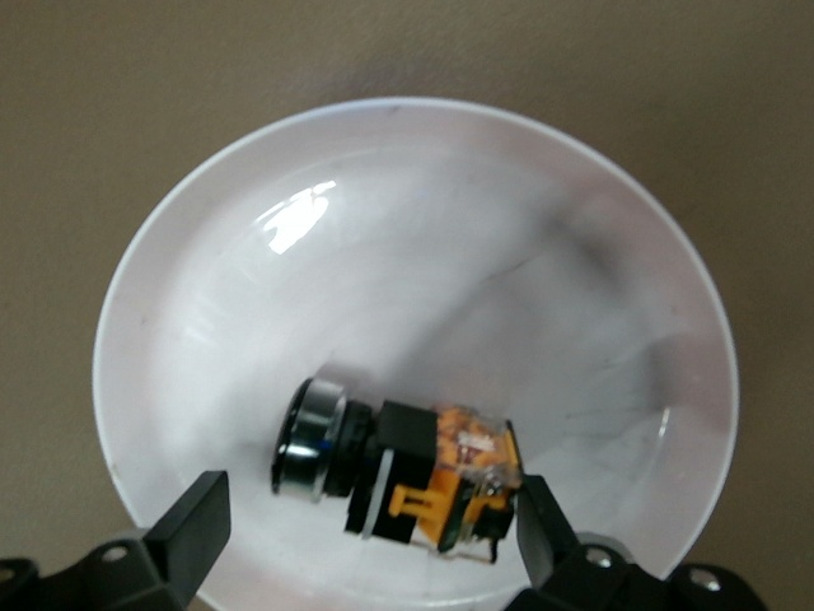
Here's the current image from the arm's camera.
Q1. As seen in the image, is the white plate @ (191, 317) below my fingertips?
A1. No.

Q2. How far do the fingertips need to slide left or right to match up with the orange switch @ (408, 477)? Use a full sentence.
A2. Relative to the jaws, the side-to-side position of the orange switch @ (408, 477) is 10 millimeters right.

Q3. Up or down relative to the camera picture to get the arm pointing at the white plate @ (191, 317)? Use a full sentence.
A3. In the camera picture, the vertical way to aim at the white plate @ (191, 317) is up.

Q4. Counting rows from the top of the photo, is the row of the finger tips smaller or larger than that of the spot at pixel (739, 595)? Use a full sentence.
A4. The row number is smaller for the finger tips.

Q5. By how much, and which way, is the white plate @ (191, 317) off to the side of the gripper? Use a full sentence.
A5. Relative to the jaws, the side-to-side position of the white plate @ (191, 317) is 58 millimeters left.

